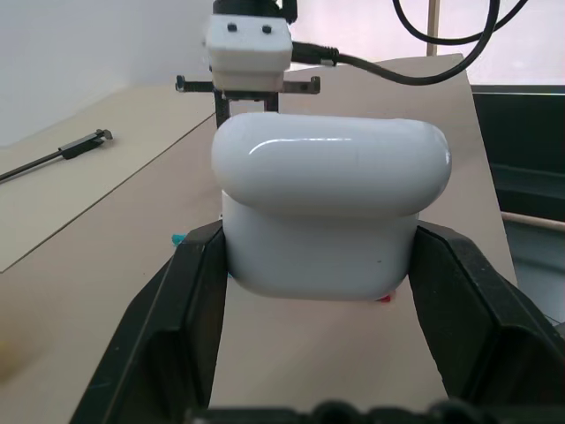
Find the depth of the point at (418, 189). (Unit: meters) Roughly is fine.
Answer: 0.07
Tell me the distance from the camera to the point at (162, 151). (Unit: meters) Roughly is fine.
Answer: 0.46
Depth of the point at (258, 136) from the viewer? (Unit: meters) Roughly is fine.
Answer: 0.07
